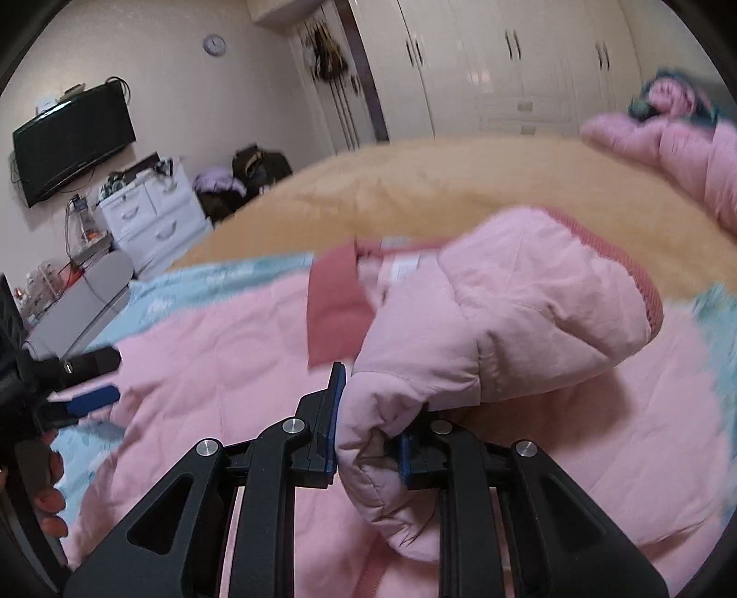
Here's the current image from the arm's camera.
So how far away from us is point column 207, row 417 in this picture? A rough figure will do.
22 cm
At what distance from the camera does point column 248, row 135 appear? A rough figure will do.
198 cm
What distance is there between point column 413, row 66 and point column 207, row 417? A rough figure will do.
252 cm
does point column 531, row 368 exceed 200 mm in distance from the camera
No
